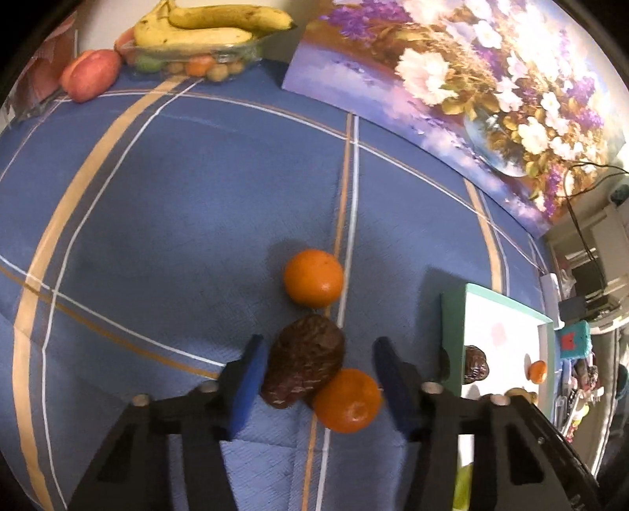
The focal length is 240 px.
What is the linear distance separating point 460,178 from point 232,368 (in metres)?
0.38

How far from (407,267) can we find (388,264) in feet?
0.07

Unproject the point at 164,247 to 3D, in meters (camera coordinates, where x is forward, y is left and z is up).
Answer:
(0.131, 0.098, 0.018)

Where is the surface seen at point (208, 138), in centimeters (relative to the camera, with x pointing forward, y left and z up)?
(16.6, 9.3, 11.7)

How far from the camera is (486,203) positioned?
311 millimetres

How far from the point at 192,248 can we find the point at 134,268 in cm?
4.1

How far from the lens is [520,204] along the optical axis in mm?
324

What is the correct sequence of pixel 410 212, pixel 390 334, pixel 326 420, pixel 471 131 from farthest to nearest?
pixel 471 131, pixel 410 212, pixel 390 334, pixel 326 420

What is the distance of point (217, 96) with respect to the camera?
188 mm

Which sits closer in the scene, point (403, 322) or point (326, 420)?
point (326, 420)

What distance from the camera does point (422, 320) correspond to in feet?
0.60

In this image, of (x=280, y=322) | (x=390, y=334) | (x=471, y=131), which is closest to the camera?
(x=280, y=322)

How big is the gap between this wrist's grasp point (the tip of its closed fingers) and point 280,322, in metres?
0.03

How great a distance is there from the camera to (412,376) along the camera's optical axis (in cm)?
8.0

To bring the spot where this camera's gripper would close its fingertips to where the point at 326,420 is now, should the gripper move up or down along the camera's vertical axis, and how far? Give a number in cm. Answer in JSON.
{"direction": "down", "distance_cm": 4.3}

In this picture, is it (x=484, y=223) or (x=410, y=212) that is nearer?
(x=410, y=212)

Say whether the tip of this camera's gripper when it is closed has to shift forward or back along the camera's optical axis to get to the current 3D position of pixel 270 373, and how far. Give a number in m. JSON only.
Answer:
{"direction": "back", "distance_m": 0.018}

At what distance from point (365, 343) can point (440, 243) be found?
13.4cm

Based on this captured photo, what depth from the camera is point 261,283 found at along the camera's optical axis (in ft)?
0.48

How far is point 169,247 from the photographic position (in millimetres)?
132

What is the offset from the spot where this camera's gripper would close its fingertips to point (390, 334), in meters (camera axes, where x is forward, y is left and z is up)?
(0.039, -0.054, -0.008)

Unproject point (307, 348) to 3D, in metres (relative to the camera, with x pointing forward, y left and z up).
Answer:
(0.115, 0.005, -0.036)

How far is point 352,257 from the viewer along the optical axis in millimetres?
177

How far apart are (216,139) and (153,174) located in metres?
0.06

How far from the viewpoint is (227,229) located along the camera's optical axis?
0.490ft

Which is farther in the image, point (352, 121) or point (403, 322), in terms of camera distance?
point (352, 121)

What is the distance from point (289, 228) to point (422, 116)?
24.5 cm
